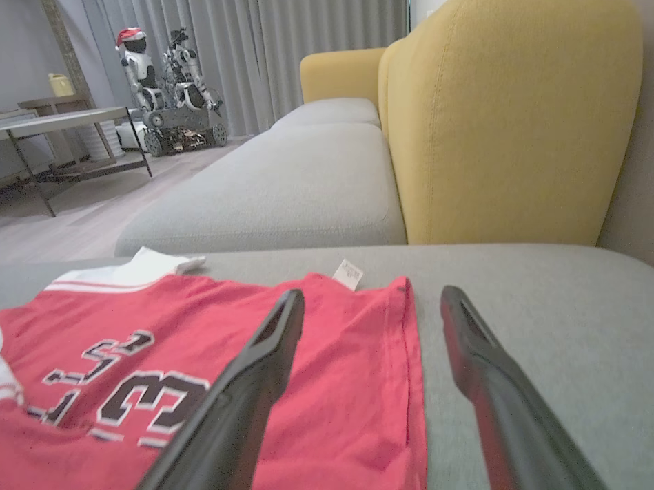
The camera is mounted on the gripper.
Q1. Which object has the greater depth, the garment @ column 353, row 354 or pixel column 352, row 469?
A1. The garment @ column 353, row 354, it's more distant.

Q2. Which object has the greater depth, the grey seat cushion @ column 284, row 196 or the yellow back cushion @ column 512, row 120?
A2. The grey seat cushion, it's more distant.

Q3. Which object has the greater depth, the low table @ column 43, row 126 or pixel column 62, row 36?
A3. Pixel column 62, row 36, it's more distant.

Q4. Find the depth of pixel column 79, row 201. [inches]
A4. 85.4 in.

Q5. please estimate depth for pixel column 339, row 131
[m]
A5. Roughly 1.310 m.

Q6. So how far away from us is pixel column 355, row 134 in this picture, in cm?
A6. 125.6 cm.

